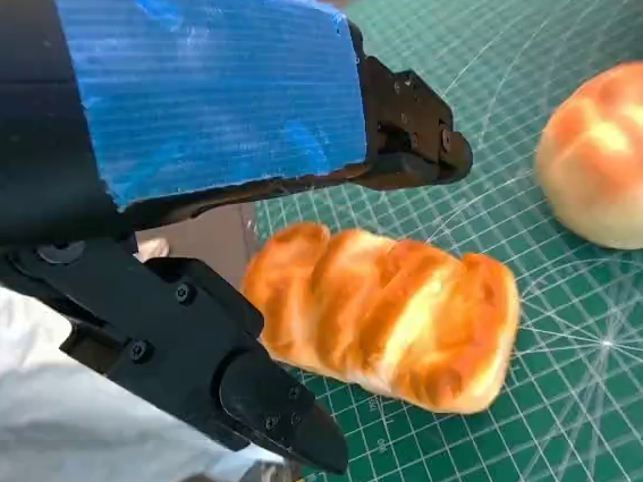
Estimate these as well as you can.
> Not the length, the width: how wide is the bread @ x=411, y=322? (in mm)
Something like 54 millimeters.
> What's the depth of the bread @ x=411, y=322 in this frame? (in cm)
Approximately 14.5 centimeters.
